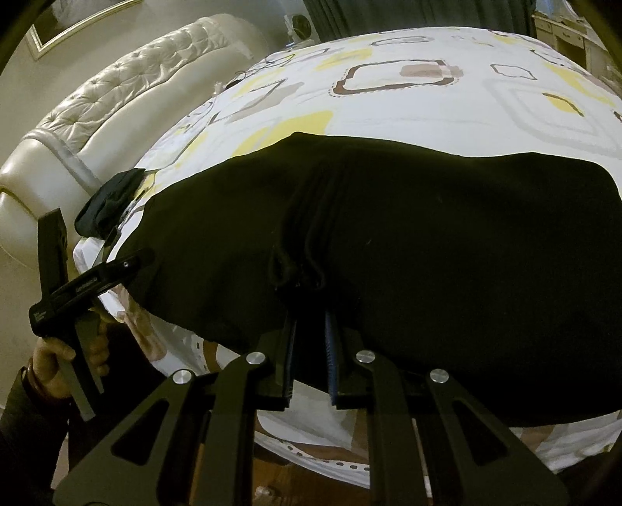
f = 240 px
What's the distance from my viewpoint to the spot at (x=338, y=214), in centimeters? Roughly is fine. 15 centimeters
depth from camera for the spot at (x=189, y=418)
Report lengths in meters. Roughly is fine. 0.05 meters
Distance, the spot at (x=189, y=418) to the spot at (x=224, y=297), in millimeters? 116 millimeters
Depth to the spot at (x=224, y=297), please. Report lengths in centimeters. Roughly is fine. 16 centimeters
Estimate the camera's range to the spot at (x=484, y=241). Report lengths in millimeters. 105 millimeters
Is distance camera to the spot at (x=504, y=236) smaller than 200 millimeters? yep
